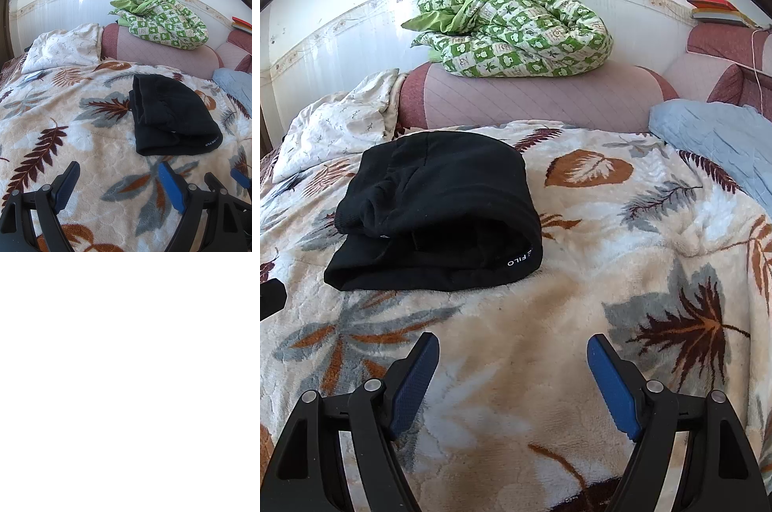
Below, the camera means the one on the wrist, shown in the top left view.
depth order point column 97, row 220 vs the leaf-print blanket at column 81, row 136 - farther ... leaf-print blanket at column 81, row 136
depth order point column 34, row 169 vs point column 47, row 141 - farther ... point column 47, row 141
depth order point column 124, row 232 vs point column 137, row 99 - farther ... point column 137, row 99
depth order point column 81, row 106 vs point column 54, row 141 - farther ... point column 81, row 106
